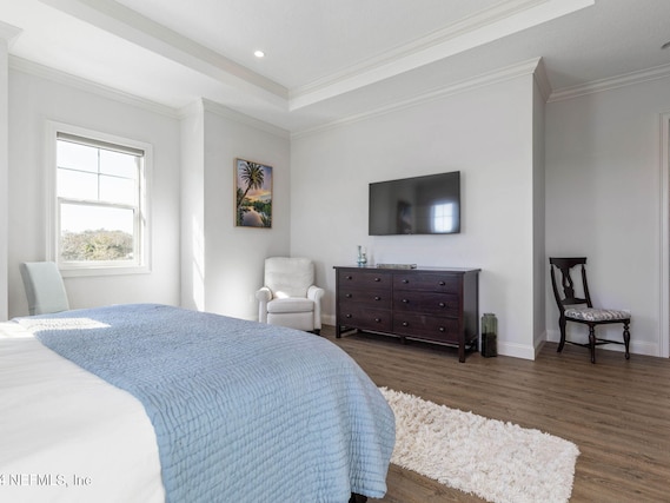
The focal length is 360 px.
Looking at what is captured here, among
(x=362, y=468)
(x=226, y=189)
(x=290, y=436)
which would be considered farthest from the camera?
(x=226, y=189)

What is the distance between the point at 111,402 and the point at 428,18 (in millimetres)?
3430

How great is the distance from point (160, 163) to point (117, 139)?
511 mm

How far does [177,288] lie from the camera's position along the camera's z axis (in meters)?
4.50

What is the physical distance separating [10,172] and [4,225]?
662 mm

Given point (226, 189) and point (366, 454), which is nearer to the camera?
point (366, 454)

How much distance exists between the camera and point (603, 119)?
12.3 ft

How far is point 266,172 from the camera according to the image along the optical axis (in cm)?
504

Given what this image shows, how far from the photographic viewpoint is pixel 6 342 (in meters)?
1.46

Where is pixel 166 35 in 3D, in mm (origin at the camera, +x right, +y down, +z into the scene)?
(-1480, -1897, 3231)

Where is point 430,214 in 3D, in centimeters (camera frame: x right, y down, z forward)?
(105, -40, 398)

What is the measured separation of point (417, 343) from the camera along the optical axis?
13.2 feet

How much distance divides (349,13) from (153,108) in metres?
2.57

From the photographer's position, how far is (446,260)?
3980 mm

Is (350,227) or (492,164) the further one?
(350,227)

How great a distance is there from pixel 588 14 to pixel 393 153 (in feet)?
7.00

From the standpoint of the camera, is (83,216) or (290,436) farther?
(83,216)

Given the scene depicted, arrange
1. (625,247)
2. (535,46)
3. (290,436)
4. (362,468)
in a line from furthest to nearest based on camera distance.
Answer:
1. (625,247)
2. (535,46)
3. (362,468)
4. (290,436)

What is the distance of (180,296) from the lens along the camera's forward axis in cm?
452

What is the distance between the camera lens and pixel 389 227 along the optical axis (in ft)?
14.1

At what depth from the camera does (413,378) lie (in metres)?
2.97

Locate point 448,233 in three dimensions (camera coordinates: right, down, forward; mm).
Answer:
(1214, -189, 3898)

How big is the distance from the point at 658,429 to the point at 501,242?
189 centimetres
